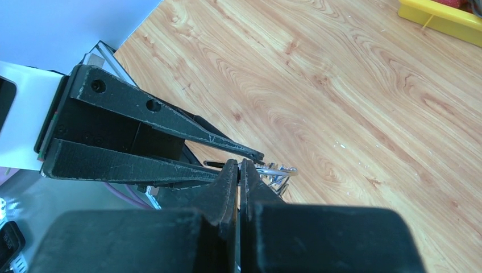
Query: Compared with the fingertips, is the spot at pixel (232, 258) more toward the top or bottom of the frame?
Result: bottom
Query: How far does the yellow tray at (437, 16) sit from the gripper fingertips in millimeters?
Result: 431 millimeters
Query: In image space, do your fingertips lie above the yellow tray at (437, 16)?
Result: no
